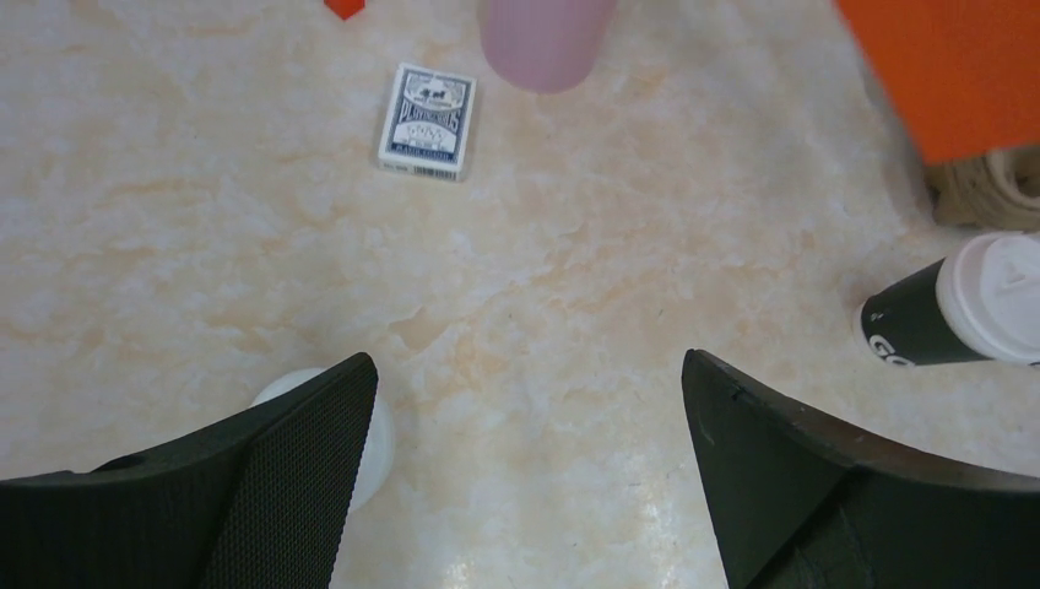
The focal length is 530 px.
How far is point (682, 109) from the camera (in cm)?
49.3
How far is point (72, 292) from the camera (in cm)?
35.2
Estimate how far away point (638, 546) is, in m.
0.369
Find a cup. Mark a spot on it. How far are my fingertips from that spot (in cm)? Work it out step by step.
Where the fingertips would meet: pixel (528, 363), depth ≈ 14.9 cm
Cup: pixel (540, 33), depth ≈ 41.0 cm
Ahead = object depth - fingertip depth = 41.0 - 14.9 = 26.1 cm
Right of the fingertips ≈ 0.9 cm
Down from the fingertips ≈ -22.2 cm
Straight-line distance = √(ahead² + right² + down²) = √(26.1² + 0.9² + (-22.2)²) = 34.3 cm
